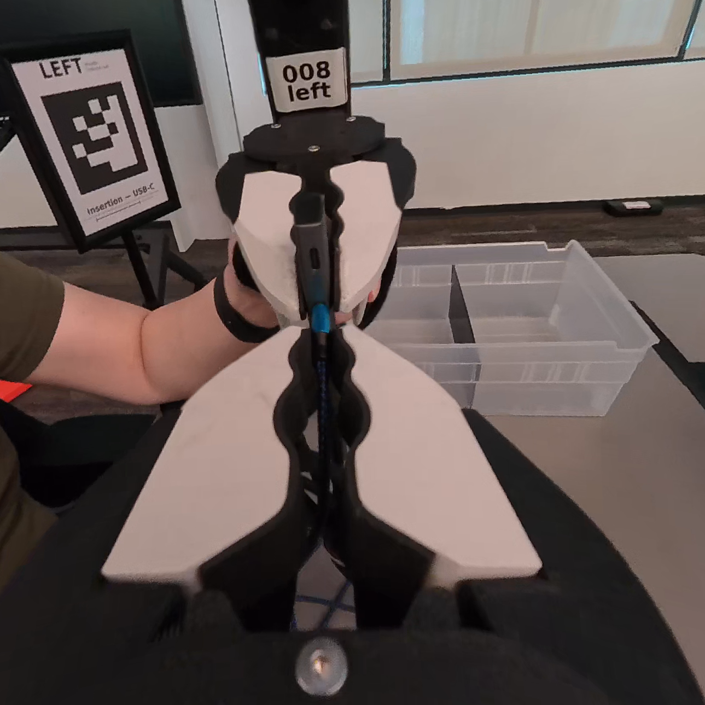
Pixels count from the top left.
Order the hub at (311, 249) and the point at (680, 230) by distance to the camera: which is closest?
hub at (311, 249)

I need to know which is nearer the camera, the point at (501, 63) or the point at (158, 223).
point at (501, 63)

Give the depth of the point at (534, 4) relative to the camera. Give it in metres. Leave out the unit.
2.37

how far is the hub at (311, 249) from the point at (534, 4) in real life
Give it in metres. Leave out the unit.
2.99

Give me the range from the camera to the point at (156, 411). Give it in metres. Leave out the unit.
1.56

Along the viewing direction, how far away is the point at (377, 260), in metres? Leave out the unit.
0.16

From the camera, how far is the point at (112, 381), in metres? Leave out the unit.
0.44

Work out how far the point at (156, 411) is from the point at (680, 230). Give it in metres. Leave out the unit.
2.85

